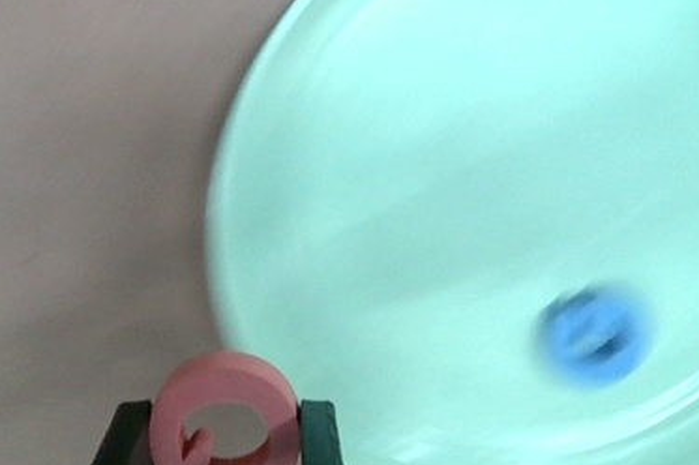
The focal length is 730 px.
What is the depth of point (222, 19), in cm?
20.9
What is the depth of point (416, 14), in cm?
20.4
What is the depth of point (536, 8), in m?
0.203
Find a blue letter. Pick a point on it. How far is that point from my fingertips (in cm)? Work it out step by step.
Where the fingertips would meet: pixel (224, 439), depth: about 16.4 cm
Blue letter: pixel (591, 336), depth: about 22.3 cm
Ahead = object depth - fingertip depth = 22.3 - 16.4 = 5.9 cm
Right of the fingertips: about 10.9 cm
Down from the fingertips: about -1.0 cm
Straight-line distance = sqrt(ahead^2 + right^2 + down^2) = sqrt(5.9^2 + 10.9^2 + (-1.0)^2) = 12.4 cm
